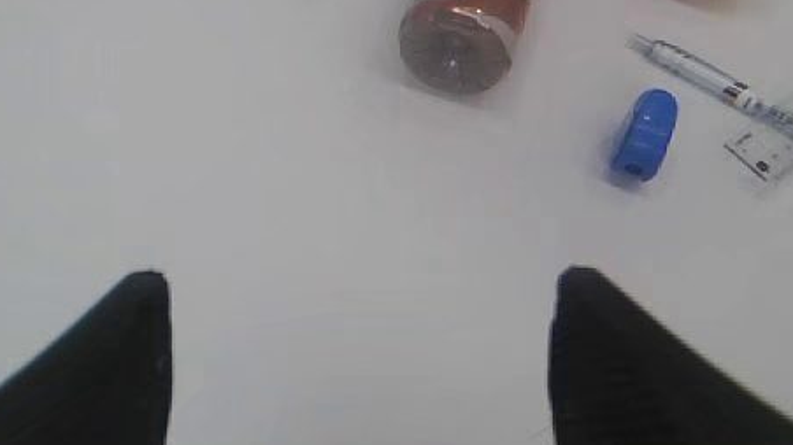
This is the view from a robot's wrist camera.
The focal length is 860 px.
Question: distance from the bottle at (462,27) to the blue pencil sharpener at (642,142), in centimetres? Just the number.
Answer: 9.6

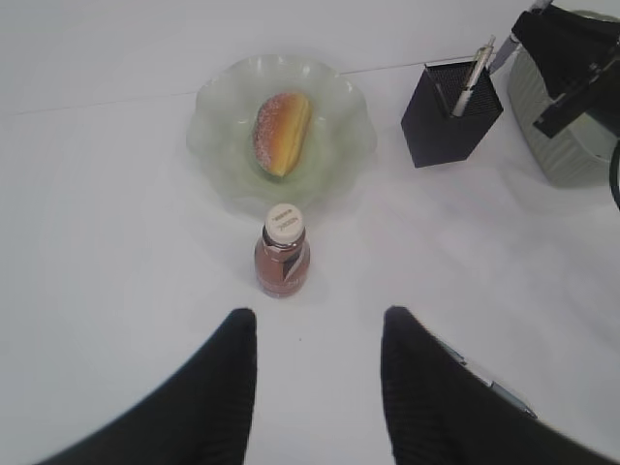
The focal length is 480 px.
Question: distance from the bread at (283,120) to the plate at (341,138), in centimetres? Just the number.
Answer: 8.6

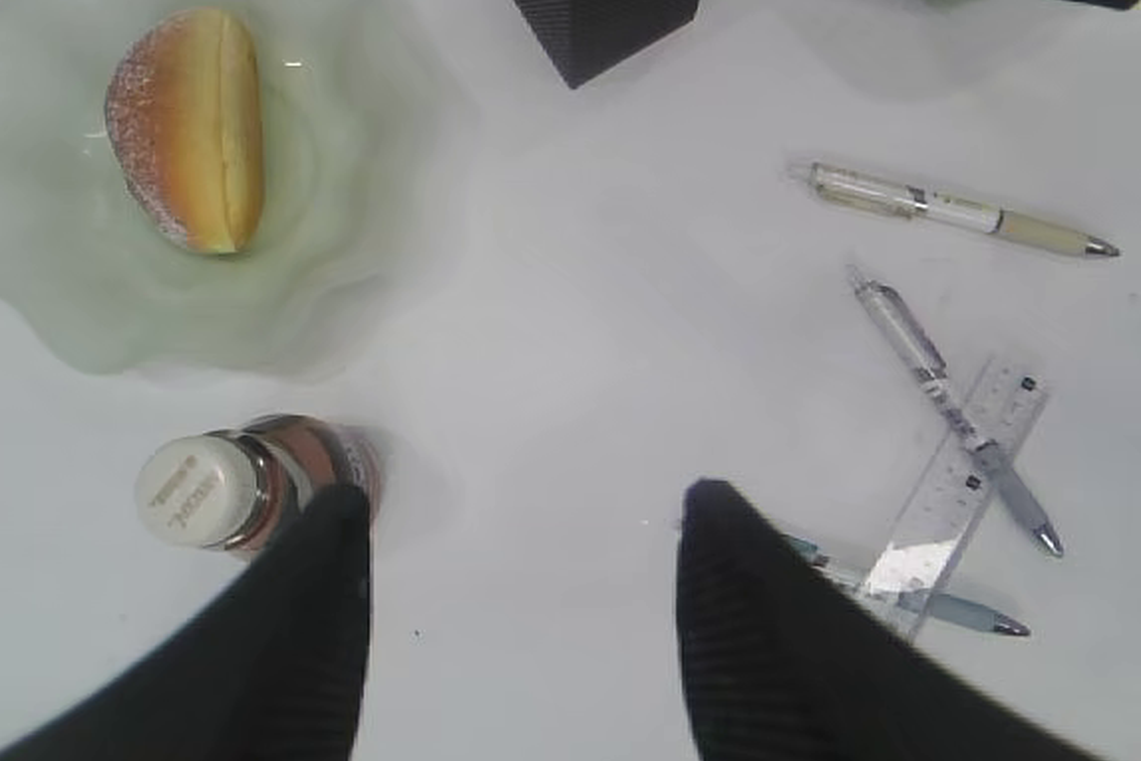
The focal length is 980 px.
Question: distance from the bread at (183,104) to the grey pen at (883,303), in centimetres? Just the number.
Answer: 31.7

